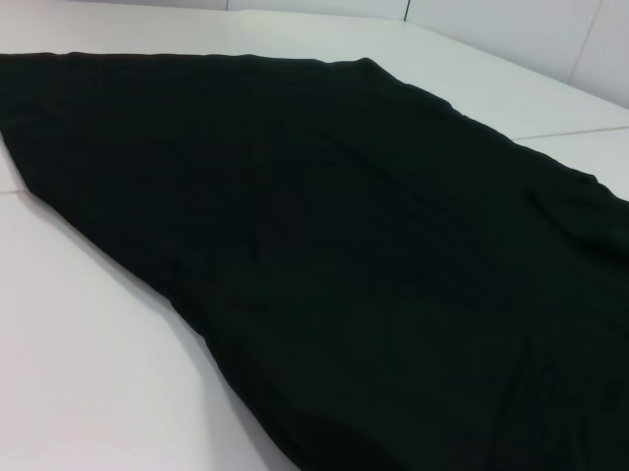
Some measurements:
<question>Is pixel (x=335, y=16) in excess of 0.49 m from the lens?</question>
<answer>Yes</answer>
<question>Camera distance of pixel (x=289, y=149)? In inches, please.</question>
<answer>Depth: 21.8 in.</answer>
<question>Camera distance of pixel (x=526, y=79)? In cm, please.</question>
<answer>The camera is 99.1 cm from pixel (x=526, y=79).</answer>
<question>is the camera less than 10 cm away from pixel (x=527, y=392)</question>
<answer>No</answer>
